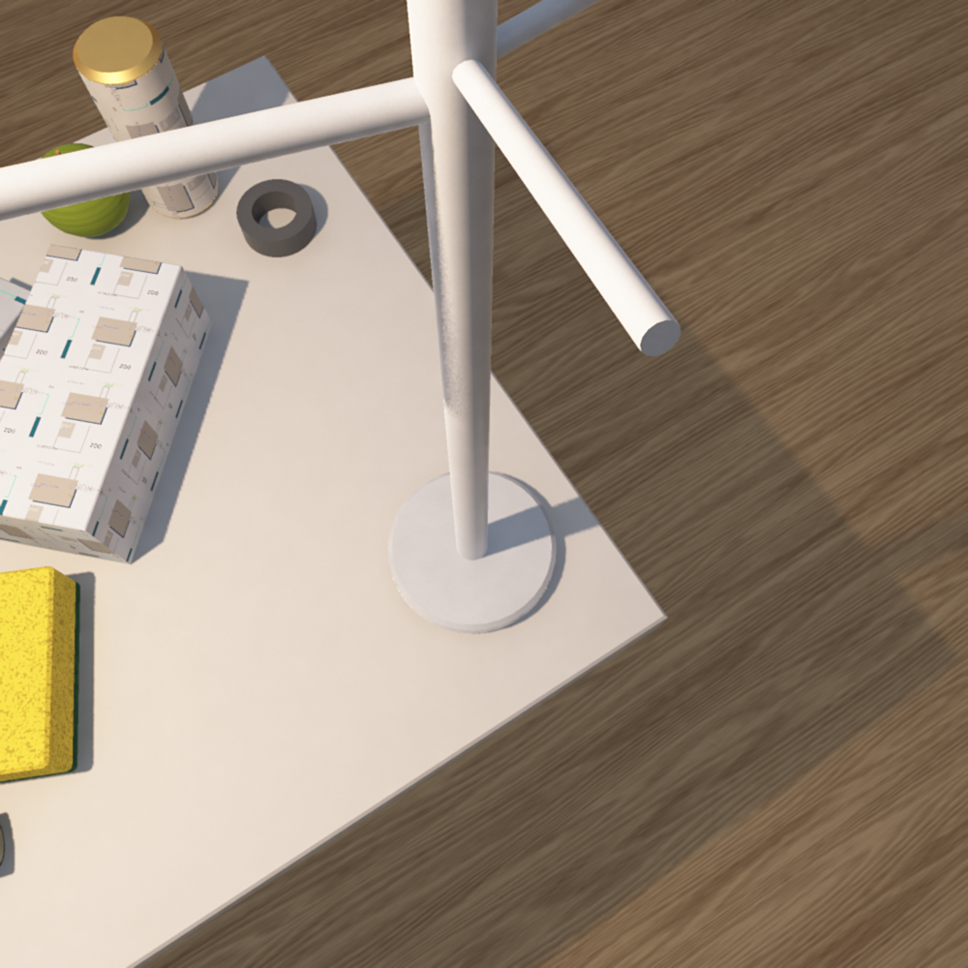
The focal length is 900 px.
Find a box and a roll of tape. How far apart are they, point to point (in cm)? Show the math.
Box: at (94, 399), depth ~ 52.6 cm
Roll of tape: at (268, 201), depth ~ 65.0 cm
Gap across the image ~ 17.0 cm
Depth gap = 65.0 - 52.6 = 12.4 cm
Distance = sqrt(gap across the image**2 + depth gap**2) = sqrt(17.0**2 + 12.4**2) = 21.0 cm
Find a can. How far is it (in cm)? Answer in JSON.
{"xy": [140, 101], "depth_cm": 55.0}
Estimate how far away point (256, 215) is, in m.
0.647
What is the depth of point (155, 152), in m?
0.195
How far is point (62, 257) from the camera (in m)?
0.561
